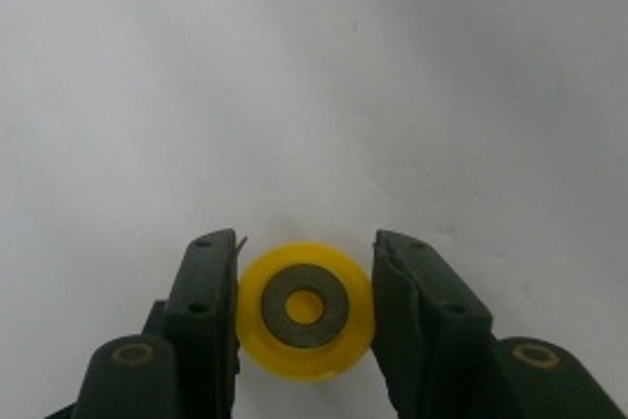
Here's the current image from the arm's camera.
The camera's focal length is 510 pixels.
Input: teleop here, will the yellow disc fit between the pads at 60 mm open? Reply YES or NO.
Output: YES
